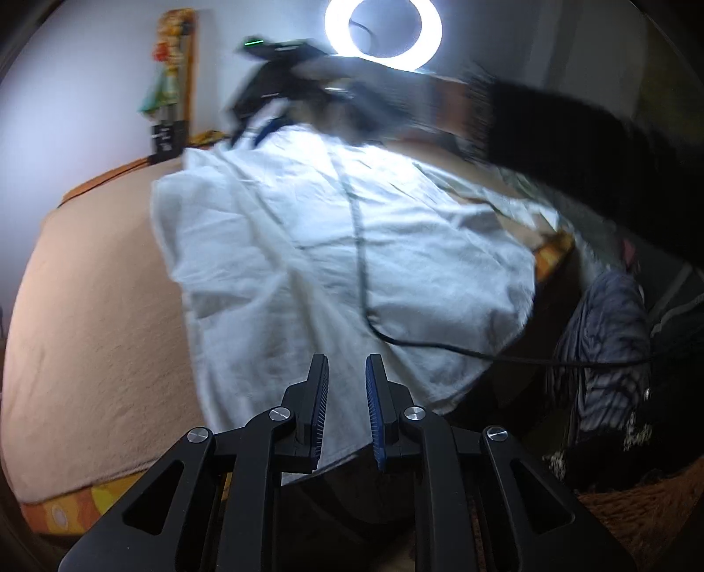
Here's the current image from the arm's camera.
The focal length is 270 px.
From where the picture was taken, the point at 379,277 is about 25.5 cm away.
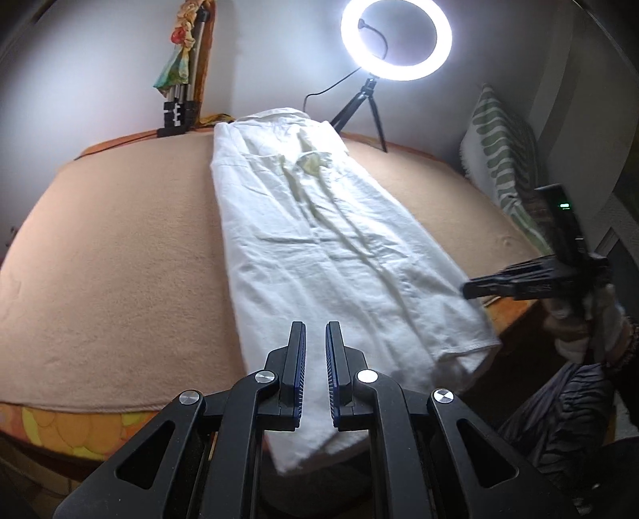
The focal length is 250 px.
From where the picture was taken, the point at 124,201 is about 24.7 cm away.
